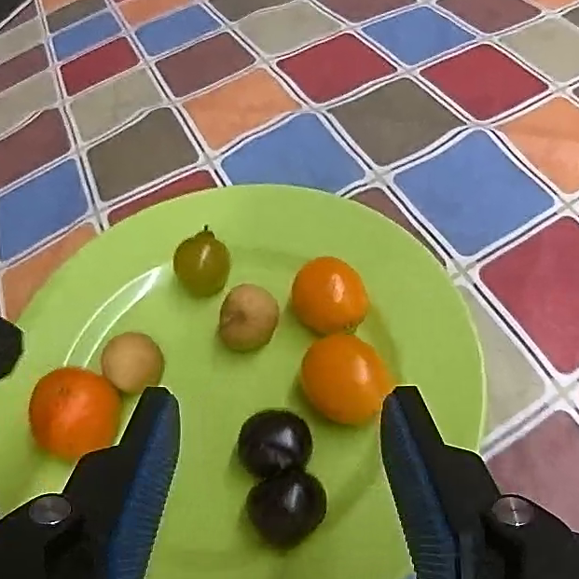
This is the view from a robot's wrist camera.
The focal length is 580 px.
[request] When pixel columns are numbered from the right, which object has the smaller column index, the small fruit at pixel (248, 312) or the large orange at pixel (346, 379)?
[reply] the large orange
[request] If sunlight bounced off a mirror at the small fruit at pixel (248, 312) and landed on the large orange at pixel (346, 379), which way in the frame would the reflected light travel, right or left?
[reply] right
